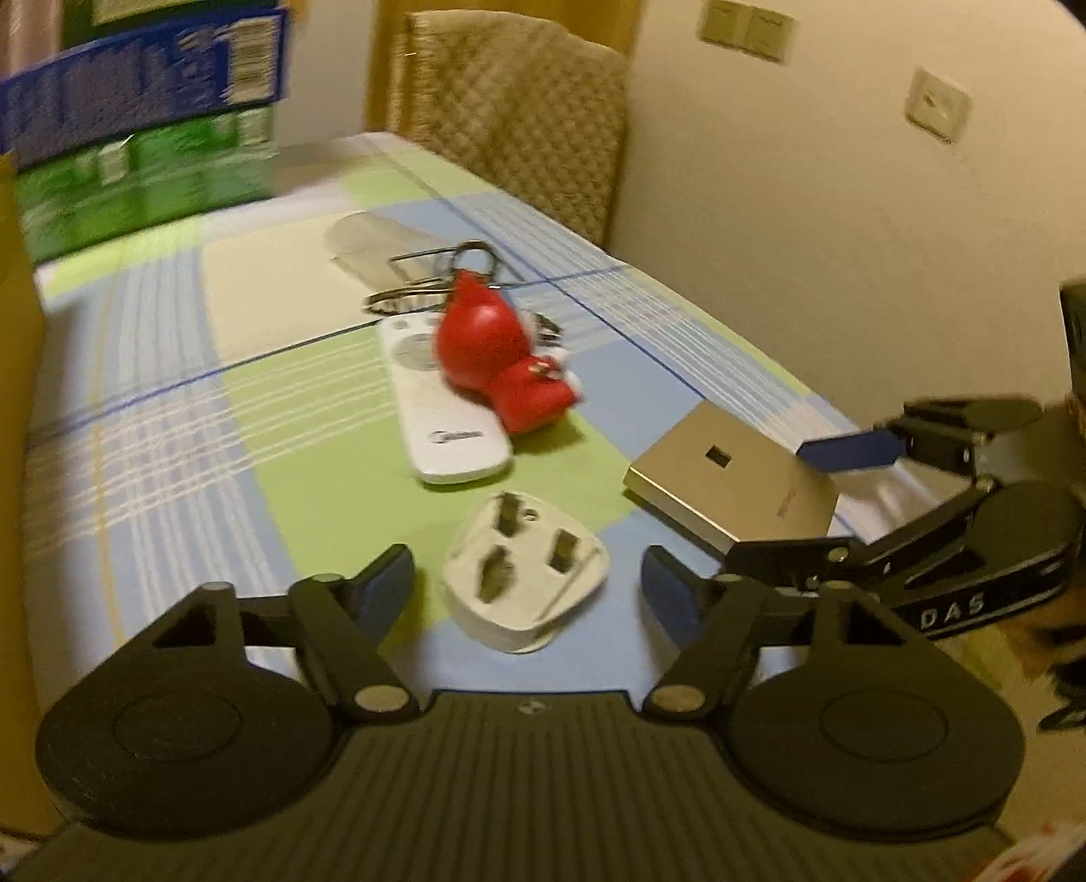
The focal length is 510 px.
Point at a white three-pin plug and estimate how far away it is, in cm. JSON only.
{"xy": [527, 587], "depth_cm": 13.8}
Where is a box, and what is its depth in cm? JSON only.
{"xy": [734, 475], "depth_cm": 21.0}
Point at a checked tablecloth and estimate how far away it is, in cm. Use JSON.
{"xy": [204, 435], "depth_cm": 19.7}
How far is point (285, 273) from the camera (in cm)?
30.4
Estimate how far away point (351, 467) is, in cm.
20.2
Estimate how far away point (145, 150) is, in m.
0.282
